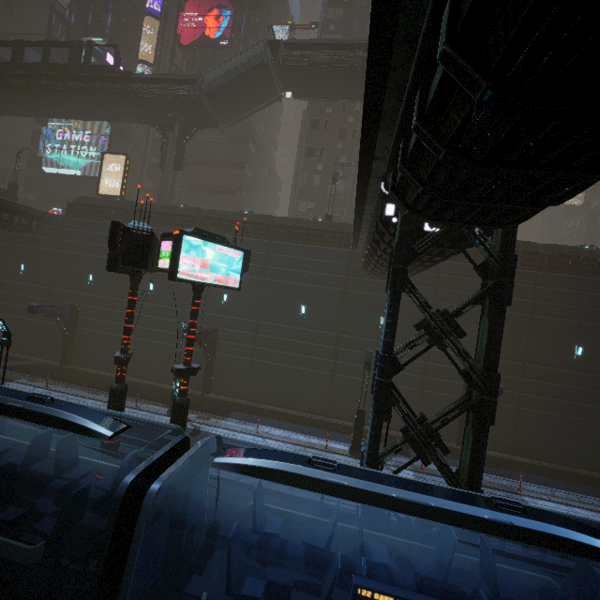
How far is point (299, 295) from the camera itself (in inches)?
861

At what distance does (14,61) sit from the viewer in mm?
26844

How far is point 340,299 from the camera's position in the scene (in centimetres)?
2119

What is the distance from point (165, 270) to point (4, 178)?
55.9 metres

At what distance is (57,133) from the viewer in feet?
123

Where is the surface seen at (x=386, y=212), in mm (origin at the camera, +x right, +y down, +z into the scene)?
(2638, -2666, 9125)

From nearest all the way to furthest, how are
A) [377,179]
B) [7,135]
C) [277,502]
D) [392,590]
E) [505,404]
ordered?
[392,590] → [377,179] → [277,502] → [505,404] → [7,135]

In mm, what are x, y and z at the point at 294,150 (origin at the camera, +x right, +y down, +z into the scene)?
(-1360, -39439, 79125)

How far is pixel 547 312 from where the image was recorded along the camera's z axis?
62.8ft

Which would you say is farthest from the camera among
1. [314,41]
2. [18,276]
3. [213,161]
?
[213,161]

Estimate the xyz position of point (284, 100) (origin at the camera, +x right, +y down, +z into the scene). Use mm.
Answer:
(-4025, -51838, 78062)

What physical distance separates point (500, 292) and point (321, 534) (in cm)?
675

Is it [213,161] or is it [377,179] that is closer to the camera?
[377,179]

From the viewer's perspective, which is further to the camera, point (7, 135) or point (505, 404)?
point (7, 135)

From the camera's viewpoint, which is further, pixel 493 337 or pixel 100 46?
pixel 100 46

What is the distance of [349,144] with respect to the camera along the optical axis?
108 feet

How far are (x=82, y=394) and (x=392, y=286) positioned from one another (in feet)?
67.4

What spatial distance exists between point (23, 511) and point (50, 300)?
84.1 feet

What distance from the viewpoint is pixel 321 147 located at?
105ft

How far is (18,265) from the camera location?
25672mm

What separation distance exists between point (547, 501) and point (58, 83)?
45.3 meters

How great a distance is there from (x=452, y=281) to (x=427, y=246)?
14.0m

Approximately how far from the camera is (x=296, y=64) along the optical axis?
928 inches
